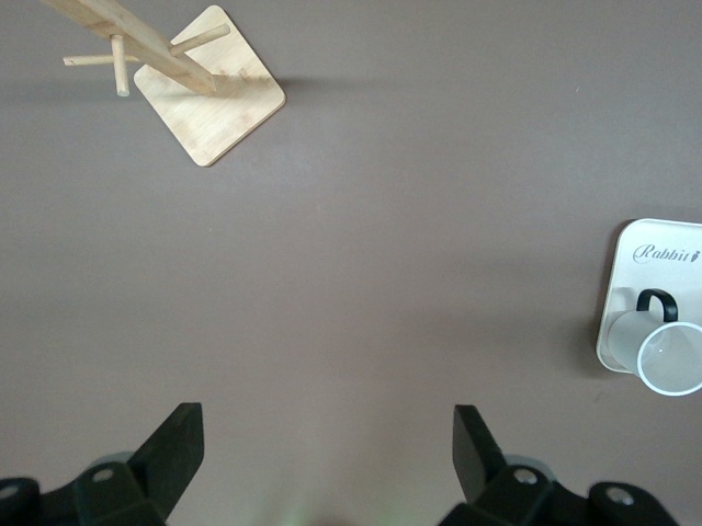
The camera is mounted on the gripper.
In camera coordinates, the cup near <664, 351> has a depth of 60.9 centimetres.
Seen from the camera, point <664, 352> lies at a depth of 60.9 centimetres.
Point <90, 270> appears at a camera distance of 64.7 centimetres.
